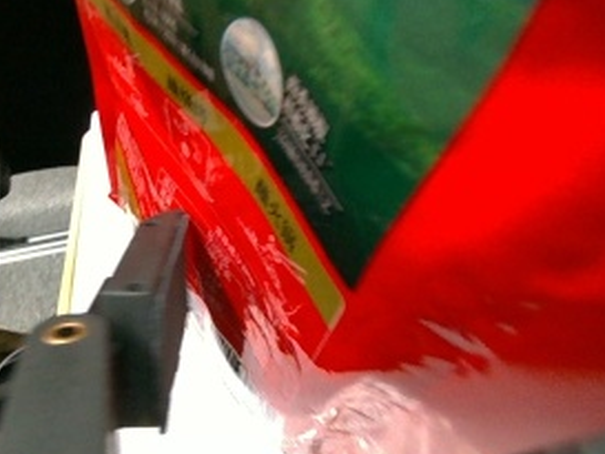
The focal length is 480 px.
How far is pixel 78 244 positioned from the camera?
12.27 inches

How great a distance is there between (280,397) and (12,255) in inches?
55.84

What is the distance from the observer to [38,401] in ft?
0.17

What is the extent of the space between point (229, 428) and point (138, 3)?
0.616 ft

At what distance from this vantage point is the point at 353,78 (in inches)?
1.98

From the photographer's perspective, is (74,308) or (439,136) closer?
(439,136)

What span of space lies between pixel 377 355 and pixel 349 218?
0.069 feet

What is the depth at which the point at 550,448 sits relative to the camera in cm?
5.7

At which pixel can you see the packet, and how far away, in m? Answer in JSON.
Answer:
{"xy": [455, 169], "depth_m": 0.048}

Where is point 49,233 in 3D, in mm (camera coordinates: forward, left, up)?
(1353, 756, -21)

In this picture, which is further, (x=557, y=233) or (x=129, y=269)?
(x=129, y=269)

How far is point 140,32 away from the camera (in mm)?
87

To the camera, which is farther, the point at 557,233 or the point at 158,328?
the point at 158,328

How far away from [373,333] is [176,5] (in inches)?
2.16

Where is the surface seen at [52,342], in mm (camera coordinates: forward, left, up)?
(62, 34, -16)

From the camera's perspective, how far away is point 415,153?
5.0cm

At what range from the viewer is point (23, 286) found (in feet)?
3.82

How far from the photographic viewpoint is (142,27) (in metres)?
0.08
